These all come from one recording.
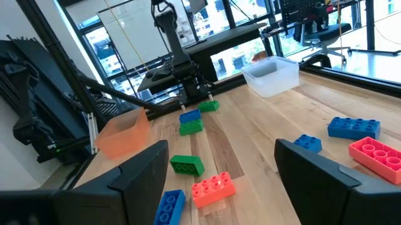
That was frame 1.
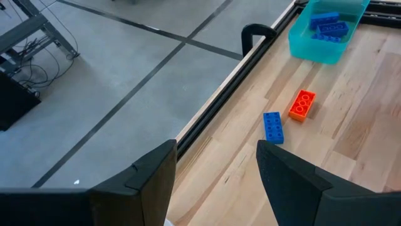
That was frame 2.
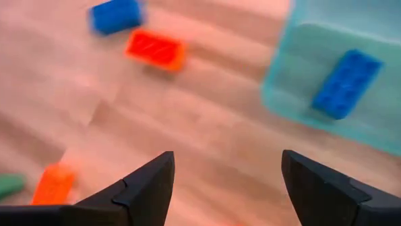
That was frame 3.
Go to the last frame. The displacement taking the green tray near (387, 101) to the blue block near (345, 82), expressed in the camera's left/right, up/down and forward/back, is 5.2 cm left, 1.8 cm up and 1.2 cm back.
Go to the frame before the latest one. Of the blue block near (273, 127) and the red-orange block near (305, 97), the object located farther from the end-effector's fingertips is the red-orange block.
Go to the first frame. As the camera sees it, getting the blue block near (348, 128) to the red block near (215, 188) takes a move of 21.6 cm left, 9.1 cm down and 1.4 cm back.
